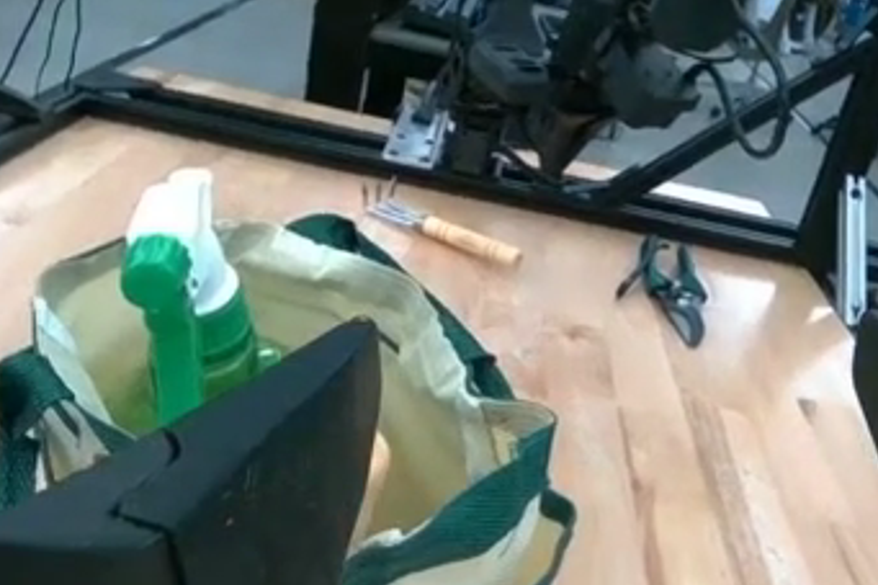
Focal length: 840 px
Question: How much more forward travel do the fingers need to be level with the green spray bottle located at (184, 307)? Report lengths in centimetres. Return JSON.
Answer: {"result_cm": 8.9}

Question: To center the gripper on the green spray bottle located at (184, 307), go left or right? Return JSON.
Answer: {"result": "left"}

